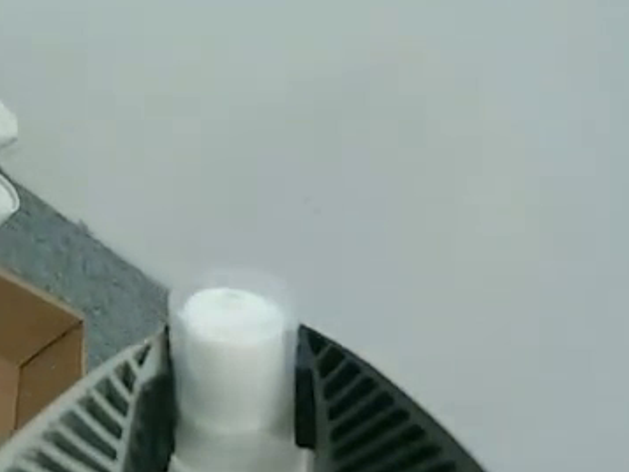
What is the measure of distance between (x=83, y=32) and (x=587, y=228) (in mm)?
425

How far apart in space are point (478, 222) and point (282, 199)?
0.164 m

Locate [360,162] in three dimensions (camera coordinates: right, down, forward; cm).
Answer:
(3.6, -5.8, 64.2)

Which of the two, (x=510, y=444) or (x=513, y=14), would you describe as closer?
(x=513, y=14)

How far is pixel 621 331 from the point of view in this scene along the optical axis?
2.362ft

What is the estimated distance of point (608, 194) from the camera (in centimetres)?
66.1

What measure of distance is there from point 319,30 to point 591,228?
282 mm

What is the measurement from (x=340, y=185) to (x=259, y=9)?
162 millimetres

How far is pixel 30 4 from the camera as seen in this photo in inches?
21.46

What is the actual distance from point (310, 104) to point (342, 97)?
0.024m

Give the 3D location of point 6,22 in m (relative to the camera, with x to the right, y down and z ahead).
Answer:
(-0.212, -0.147, 0.550)

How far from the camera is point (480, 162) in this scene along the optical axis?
64.5 cm

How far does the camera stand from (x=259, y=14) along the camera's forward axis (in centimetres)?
55.9

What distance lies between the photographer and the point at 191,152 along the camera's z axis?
63.3 centimetres

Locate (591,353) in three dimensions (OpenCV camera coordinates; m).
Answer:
(0.248, 0.105, 0.734)

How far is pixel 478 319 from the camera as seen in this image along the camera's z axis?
72.5cm

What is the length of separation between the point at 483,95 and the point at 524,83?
0.030 m

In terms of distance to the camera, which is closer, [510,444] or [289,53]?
[289,53]

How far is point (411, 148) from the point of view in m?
0.635

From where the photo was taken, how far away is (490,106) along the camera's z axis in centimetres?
61.7
